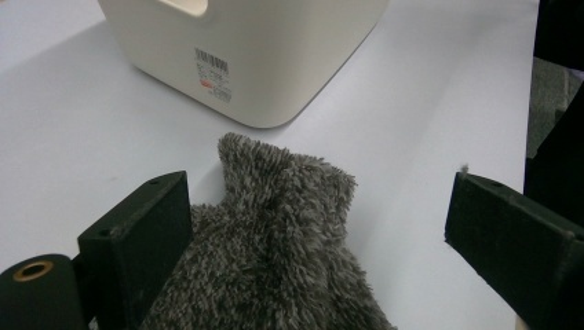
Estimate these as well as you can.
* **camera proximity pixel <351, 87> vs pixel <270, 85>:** pixel <270, 85>
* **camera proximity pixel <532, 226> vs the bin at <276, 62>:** pixel <532, 226>
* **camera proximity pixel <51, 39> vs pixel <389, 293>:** pixel <389, 293>
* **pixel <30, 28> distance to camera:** 285 mm
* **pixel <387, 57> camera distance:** 302 mm
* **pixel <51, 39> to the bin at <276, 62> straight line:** 251 mm
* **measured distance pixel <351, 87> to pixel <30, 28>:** 311 mm
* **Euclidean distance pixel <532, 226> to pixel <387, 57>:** 267 mm
